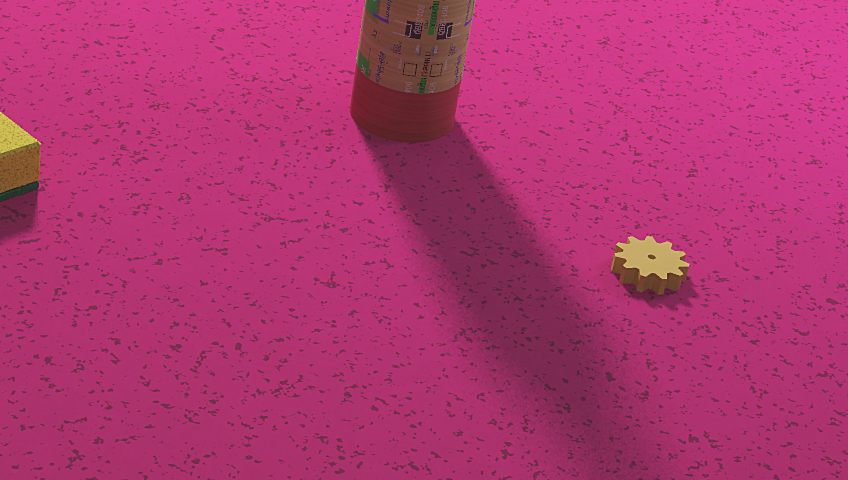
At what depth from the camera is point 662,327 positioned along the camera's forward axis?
51.18 inches

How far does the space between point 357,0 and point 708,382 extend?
510 mm

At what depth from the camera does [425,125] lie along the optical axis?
4.735 ft

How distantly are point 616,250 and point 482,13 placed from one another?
347 mm

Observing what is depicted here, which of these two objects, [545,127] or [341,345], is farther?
[545,127]

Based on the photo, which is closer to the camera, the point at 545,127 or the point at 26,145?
the point at 26,145

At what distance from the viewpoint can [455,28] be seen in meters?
1.408

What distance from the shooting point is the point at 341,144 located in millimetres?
1432

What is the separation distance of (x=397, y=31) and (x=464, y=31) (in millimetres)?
49

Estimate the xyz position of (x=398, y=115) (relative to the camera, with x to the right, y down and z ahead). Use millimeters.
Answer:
(-18, -87, 1435)

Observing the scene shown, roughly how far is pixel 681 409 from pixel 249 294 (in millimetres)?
273

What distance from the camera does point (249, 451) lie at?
1.140m

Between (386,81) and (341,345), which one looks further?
(386,81)

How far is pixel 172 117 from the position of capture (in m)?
1.430

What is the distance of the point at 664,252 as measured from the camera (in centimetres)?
135.1

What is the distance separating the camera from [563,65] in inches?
62.14

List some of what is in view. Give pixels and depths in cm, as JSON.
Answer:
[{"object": "gear", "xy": [649, 265], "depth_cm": 133.5}]

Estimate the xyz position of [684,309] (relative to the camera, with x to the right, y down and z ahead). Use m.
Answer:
(0.168, 0.045, 1.321)
